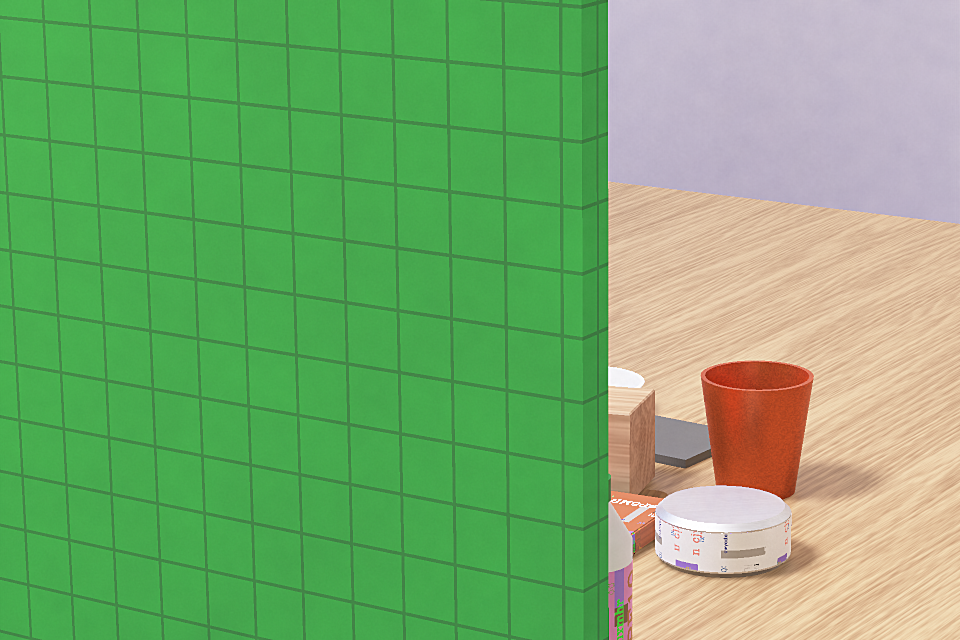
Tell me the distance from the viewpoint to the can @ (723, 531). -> 6.0 ft
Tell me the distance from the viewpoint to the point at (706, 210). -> 9.4 ft
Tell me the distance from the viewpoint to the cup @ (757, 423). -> 6.4 ft
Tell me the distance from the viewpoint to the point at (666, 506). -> 6.1 ft
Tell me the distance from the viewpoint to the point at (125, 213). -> 4.3 ft
